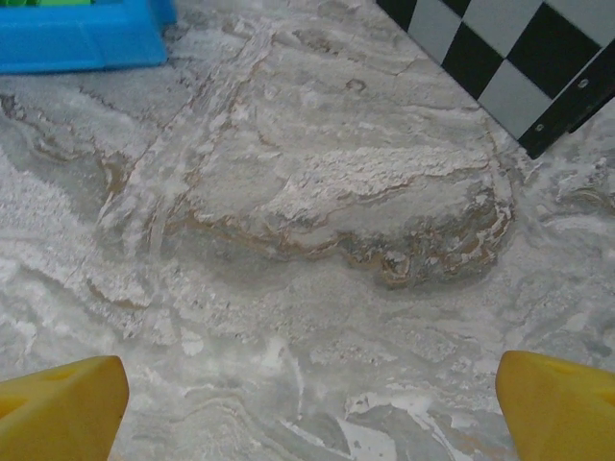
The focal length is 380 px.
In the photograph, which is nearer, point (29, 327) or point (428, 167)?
point (29, 327)

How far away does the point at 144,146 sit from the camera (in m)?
0.251

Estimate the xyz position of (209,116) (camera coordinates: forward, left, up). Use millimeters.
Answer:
(261, 70, 80)

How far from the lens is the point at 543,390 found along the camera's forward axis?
3.02 inches

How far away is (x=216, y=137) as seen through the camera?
25.5cm

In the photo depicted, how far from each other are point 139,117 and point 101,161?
41 millimetres

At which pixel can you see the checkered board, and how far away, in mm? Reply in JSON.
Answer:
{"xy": [519, 58], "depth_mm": 227}

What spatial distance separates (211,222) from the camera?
9.18 inches

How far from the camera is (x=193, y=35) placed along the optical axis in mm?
287

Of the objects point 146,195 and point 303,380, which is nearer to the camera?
point 303,380

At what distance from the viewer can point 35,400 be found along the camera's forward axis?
2.70 inches

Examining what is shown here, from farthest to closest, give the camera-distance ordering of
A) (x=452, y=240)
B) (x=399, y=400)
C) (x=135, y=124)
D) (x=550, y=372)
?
(x=135, y=124), (x=452, y=240), (x=399, y=400), (x=550, y=372)

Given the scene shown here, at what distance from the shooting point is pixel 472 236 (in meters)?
0.235

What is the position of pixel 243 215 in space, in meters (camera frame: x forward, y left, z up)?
(0.235, 0.041, 0.010)

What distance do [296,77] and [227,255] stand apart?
144 millimetres

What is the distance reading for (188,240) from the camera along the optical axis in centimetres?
22.9

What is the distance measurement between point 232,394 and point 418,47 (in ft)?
0.913
